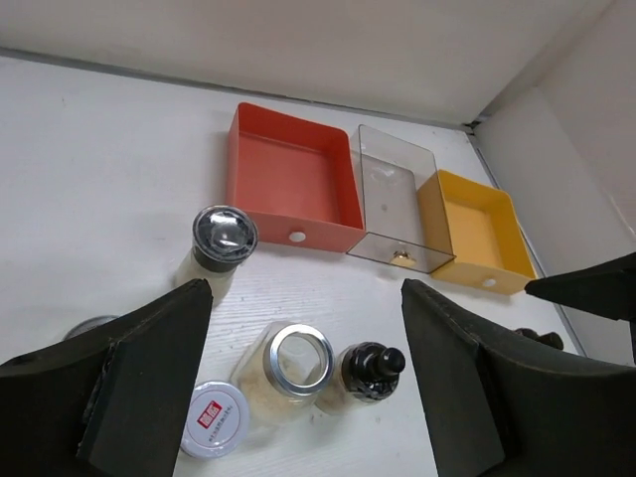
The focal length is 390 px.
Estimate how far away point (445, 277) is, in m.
0.633
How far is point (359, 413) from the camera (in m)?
0.470
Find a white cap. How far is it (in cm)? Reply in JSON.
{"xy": [217, 422], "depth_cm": 31.3}
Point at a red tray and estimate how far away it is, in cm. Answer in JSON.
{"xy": [290, 169], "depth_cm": 61.2}
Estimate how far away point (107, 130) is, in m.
0.506
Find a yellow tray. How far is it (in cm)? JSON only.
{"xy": [475, 242], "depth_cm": 72.9}
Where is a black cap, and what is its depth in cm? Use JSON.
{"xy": [372, 365], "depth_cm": 37.5}
